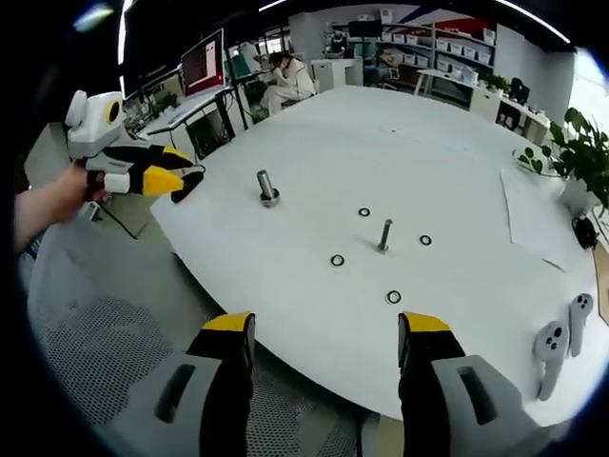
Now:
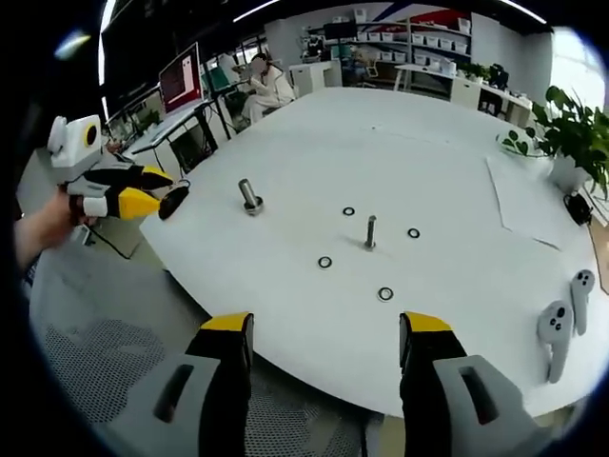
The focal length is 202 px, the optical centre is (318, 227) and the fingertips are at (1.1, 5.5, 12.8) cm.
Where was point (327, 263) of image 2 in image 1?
[339, 261]
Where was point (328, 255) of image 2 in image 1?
[341, 254]
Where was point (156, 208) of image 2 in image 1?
[173, 190]
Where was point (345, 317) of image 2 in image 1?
[353, 317]
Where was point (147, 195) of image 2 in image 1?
[171, 174]
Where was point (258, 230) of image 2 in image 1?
[273, 222]
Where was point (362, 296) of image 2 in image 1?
[370, 298]
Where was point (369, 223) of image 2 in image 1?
[385, 226]
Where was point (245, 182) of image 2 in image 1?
[263, 173]
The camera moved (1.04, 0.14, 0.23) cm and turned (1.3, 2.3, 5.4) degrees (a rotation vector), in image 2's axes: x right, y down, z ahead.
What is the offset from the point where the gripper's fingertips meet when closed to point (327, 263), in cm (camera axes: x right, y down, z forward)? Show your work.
Match in image 1: (339, 261)
Lens distortion: small
Corrected for the turn = (339, 261) rotated by (-1.3, -2.3, -5.4) degrees = (334, 264)
Parallax in x = 334 - 327 = 7 px, too small to triangulate
Depth by eye ≈ 27.2 cm
Right of the camera = (x - centre x) · depth / focal length = (327 - 318) · 27.2 / 202 = 1.2 cm
Down from the camera = (y - centre y) · depth / focal length = (263 - 227) · 27.2 / 202 = 4.8 cm
Offset = (right, down, depth) - fingertips = (1.2, 4.8, 27.2) - (1.1, 5.5, 12.8) = (0.1, -0.7, 14.4) cm
Between the fingers? no
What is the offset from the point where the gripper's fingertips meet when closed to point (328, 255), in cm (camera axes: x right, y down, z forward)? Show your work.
Match in image 1: (341, 254)
Lens distortion: small
Corrected for the turn = (341, 254) rotated by (-1.3, -2.3, -5.4) degrees = (336, 257)
Parallax in x = 336 - 328 = 8 px, too small to triangulate
Depth by eye ≈ 27.9 cm
Right of the camera = (x - centre x) · depth / focal length = (328 - 318) · 27.9 / 202 = 1.4 cm
Down from the camera = (y - centre y) · depth / focal length = (255 - 227) · 27.9 / 202 = 3.9 cm
Offset = (right, down, depth) - fingertips = (1.4, 3.9, 27.9) - (1.1, 5.5, 12.8) = (0.3, -1.6, 15.1) cm
Between the fingers? no
